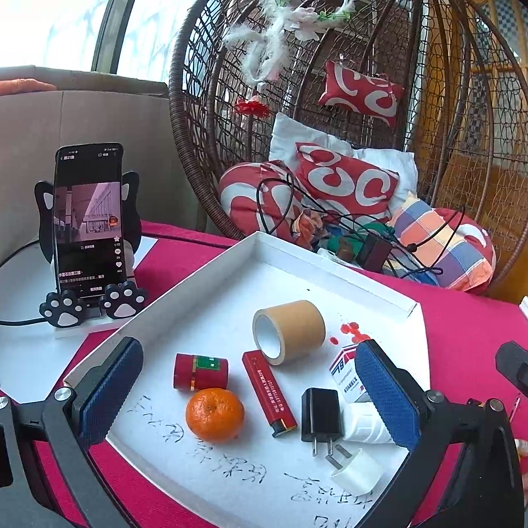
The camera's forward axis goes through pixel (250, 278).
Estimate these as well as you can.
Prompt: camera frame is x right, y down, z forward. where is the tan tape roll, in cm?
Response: (3.2, 4.7, 20.2)

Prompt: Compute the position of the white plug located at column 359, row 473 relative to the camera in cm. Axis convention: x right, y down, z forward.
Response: (7.7, 13.9, 12.3)

